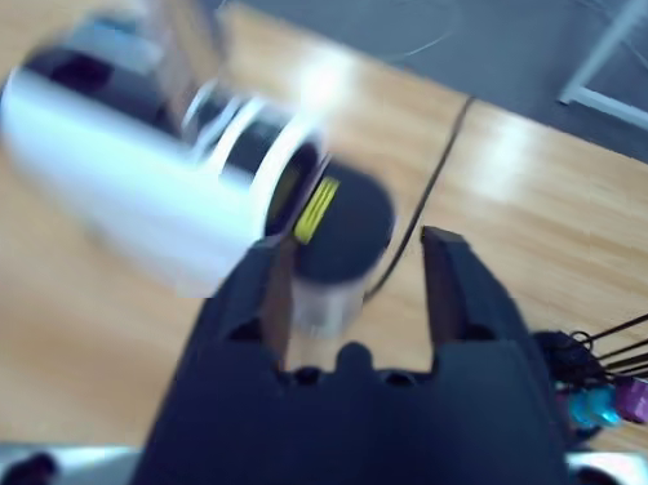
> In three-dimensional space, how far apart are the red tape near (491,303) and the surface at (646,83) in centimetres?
I can't answer that: there isn't a red tape in the photo.
